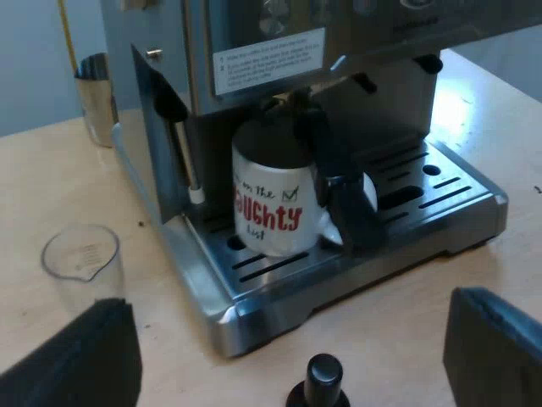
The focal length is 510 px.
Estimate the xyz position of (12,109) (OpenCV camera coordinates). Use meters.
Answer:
(-0.489, -0.196, 0.954)

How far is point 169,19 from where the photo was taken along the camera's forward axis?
0.275 meters

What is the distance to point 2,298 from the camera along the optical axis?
46.8 centimetres

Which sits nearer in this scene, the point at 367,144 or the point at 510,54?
the point at 367,144

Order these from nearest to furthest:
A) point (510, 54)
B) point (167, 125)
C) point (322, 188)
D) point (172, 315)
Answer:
point (322, 188), point (167, 125), point (172, 315), point (510, 54)

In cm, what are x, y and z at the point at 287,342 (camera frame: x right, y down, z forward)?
(0.8, 10.9, 44.2)

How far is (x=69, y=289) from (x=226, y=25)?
0.206m

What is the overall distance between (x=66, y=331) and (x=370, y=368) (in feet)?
1.190

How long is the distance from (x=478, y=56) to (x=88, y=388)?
159.6 cm

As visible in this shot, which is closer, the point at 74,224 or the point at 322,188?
the point at 322,188

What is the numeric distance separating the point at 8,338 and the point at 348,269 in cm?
29.4

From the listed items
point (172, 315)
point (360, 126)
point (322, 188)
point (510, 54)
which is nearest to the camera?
point (322, 188)

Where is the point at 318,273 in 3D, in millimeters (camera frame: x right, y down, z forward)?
(34, 48, 428)

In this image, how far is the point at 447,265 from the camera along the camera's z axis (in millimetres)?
509

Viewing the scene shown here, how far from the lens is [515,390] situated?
90 mm

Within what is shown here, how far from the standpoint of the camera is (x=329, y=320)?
1.505 ft

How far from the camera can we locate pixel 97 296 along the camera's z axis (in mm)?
364

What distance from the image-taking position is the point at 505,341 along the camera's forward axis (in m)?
0.092

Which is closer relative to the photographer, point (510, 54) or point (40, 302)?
point (40, 302)

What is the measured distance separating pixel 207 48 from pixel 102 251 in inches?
7.55

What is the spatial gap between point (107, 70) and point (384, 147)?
13.03 inches

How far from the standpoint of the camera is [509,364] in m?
0.092

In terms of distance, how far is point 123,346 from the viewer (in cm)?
11.0
